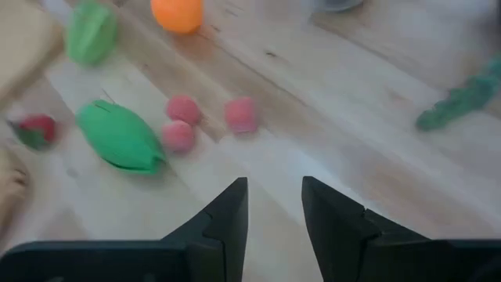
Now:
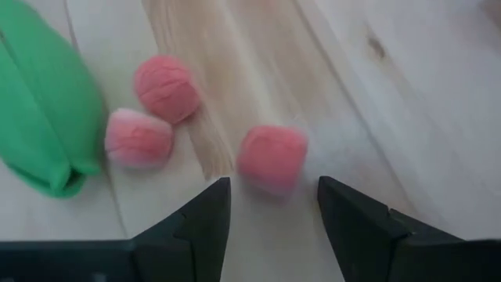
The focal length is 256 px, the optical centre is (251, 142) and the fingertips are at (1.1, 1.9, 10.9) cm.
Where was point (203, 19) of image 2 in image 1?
[184, 76]
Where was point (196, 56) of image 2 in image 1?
[189, 93]
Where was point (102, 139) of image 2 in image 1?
[158, 140]
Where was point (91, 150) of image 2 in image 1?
[156, 145]
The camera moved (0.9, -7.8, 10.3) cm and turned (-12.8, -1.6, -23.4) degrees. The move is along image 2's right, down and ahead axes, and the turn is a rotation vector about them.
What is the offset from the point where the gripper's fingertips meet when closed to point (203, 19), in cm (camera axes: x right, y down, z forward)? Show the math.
Match in image 1: (184, 76)
Lens distortion: small
With the camera's turn undone = (184, 76) rotated by (12.8, 1.6, 23.4) degrees = (232, -10)
Disparity in x = 232 - 203 = 29 px
Pixels from centre = 232 - 251 = -19 px
Depth = (focal length * move right - pixels from centre * move ahead) / disparity = (256 * 0.9 - (-19) * 10.3) / 29 = (230.4 - (-195.7)) / 29 = 426.1 / 29 = 14.7 cm
Right of the camera = (x - centre x) * depth / focal length = (203 - 251) * 14.7 / 256 = -2.8 cm
Down from the camera = (y - centre y) * depth / focal length = (19 - 142) * 14.7 / 256 = -7.1 cm
From the fingertips = (right, down, depth) - fingertips = (-2.8, -7.1, 14.7) - (1.1, 1.9, 10.9) = (-3.9, -9.0, 3.8) cm
Between the fingers? no
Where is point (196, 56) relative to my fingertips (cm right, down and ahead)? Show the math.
Match in image 1: (189, 93)
Lens distortion: small
With the camera's turn undone = (189, 93) rotated by (12.8, 1.6, 23.4) degrees = (230, 10)
Disparity in y = 10 - 56 = -46 px
Pixels from centre = 10 - 142 = -132 px
Depth = (focal length * move down - pixels from centre * move ahead) / disparity = (256 * (-7.8) - (-132) * 10.3) / (-46) = (-1996.8 - (-1359.6)) / (-46) = -637.2 / (-46) = 13.9 cm
Right of the camera = (x - centre x) * depth / focal length = (196 - 251) * 13.9 / 256 = -3.0 cm
Down from the camera = (y - centre y) * depth / focal length = (56 - 142) * 13.9 / 256 = -4.7 cm
From the fingertips = (right, down, depth) - fingertips = (-3.0, -4.7, 13.9) - (1.1, 1.9, 10.9) = (-4.1, -6.6, 3.0) cm
Between the fingers? no
